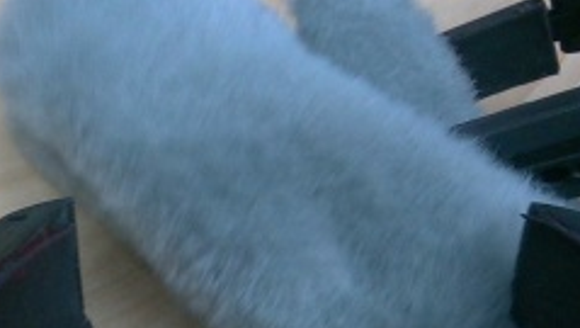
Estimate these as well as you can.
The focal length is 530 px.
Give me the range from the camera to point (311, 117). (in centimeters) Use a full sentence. The range from the camera to point (311, 117) is 12.2 cm.
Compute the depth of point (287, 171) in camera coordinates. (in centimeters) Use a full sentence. From the viewpoint of this photo, point (287, 171) is 11.9 cm away.
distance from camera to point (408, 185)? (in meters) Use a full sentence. The distance between the lens and point (408, 185) is 0.117 m.
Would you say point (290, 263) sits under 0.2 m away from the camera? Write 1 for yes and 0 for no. 1
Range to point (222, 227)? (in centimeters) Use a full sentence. Seen from the camera, point (222, 227) lies at a depth of 11.7 cm.
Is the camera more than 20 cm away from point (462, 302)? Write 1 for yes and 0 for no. 0
